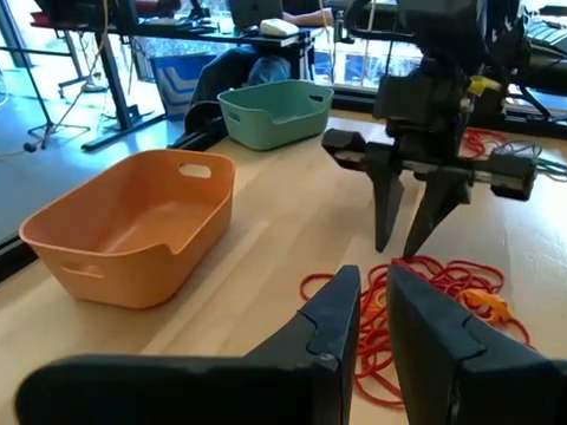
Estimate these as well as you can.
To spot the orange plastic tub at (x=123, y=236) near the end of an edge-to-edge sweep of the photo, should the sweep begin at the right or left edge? right
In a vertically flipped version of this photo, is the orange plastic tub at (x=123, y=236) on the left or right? left
